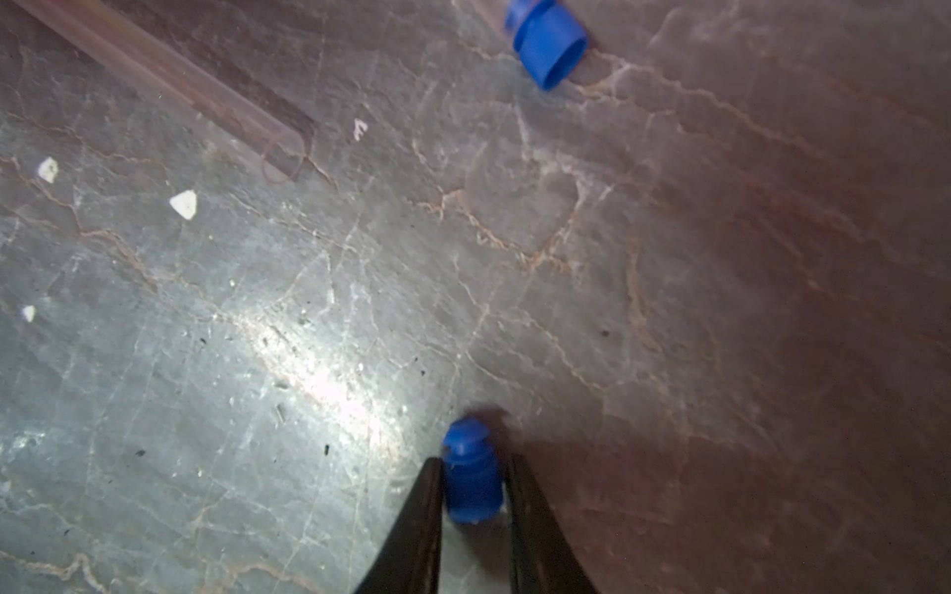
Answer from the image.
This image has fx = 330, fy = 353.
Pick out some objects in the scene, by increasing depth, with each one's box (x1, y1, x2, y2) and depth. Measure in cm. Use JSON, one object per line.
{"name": "tube with blue cap", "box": [472, 0, 588, 91], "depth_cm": 8.7}
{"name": "clear plastic tube", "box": [14, 0, 306, 183], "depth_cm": 10.5}
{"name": "white chip", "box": [169, 190, 197, 220], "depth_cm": 10.6}

